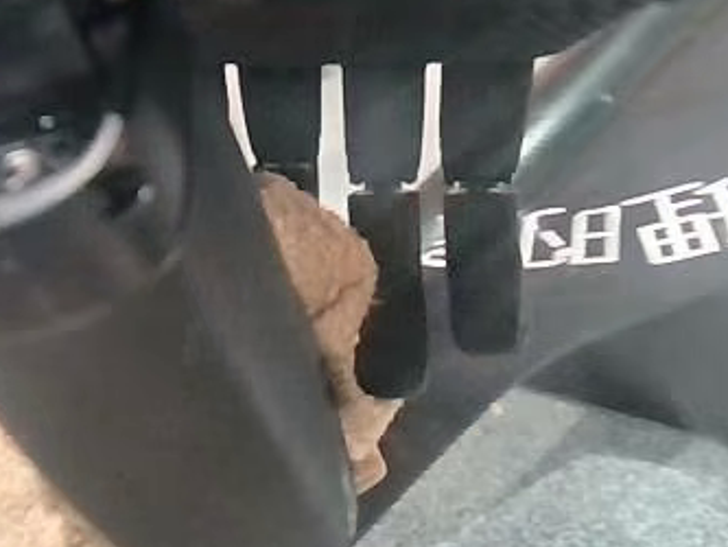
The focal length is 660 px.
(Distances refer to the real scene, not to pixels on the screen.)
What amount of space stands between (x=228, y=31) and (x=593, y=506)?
1.641 ft

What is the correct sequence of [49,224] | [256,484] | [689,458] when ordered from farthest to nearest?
[689,458] > [256,484] > [49,224]

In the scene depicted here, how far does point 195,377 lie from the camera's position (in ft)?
0.19

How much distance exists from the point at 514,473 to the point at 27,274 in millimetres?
535

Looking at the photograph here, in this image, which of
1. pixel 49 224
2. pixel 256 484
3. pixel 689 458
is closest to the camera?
pixel 49 224

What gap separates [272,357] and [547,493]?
498 millimetres

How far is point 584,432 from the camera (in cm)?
53.4

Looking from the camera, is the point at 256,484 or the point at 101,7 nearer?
the point at 101,7

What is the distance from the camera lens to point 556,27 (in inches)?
2.66

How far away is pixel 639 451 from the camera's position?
0.51 meters

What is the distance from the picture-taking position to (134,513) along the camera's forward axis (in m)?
0.07

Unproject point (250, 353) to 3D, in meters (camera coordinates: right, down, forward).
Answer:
(-0.011, 0.008, 0.062)

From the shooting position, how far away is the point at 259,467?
0.235 ft

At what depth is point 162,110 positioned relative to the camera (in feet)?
0.16

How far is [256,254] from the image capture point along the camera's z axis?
0.06 metres

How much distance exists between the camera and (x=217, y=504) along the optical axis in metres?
0.07

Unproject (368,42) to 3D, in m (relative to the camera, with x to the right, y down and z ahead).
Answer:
(0.000, -0.024, 0.068)

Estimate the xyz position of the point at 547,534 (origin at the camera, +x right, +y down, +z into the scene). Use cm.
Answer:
(13.1, 18.8, 49.2)

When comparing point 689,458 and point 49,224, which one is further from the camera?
point 689,458

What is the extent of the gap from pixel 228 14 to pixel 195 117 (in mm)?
15

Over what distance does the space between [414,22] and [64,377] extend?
4.6 centimetres
